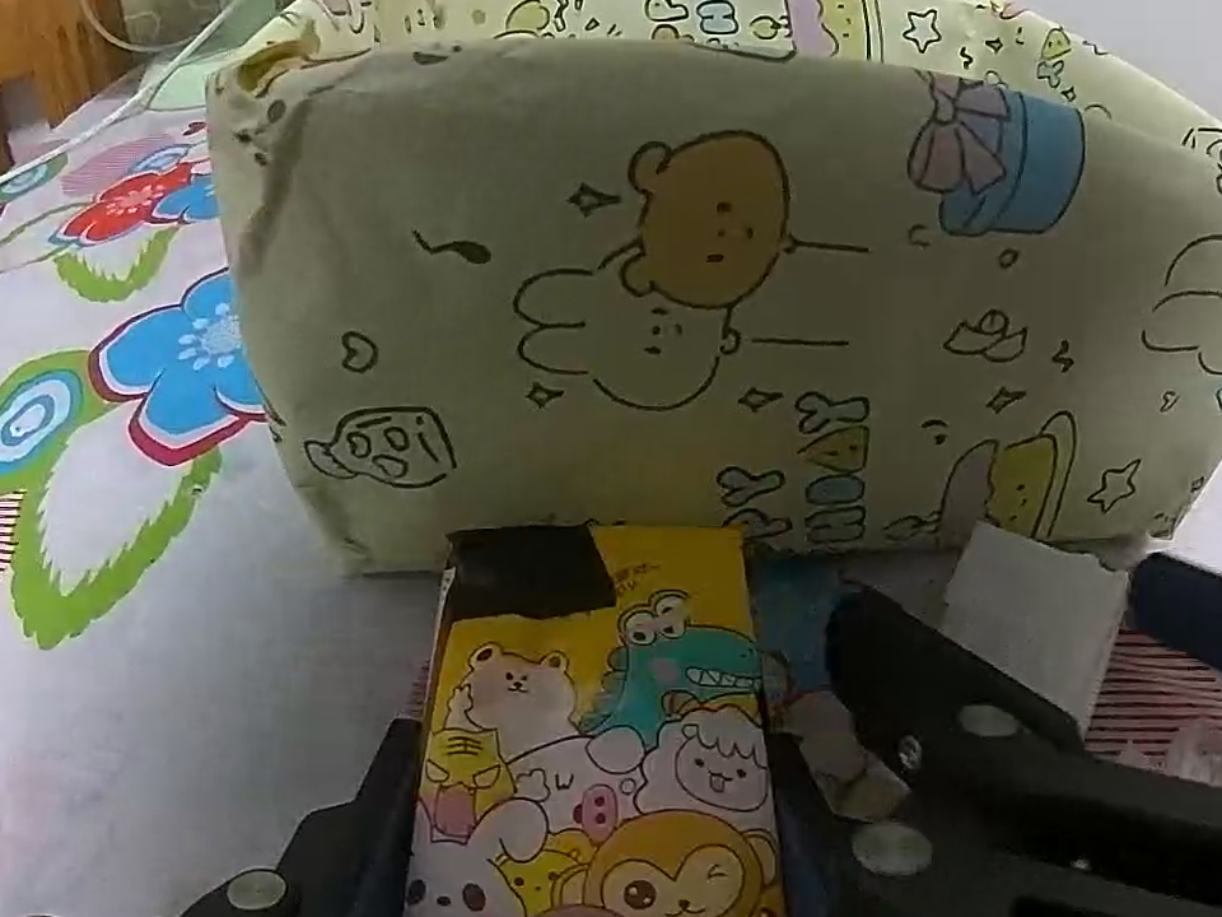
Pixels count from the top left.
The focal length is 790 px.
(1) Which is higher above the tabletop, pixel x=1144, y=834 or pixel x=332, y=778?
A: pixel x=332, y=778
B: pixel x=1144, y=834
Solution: B: pixel x=1144, y=834
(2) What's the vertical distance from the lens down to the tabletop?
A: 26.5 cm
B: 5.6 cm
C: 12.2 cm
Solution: C: 12.2 cm
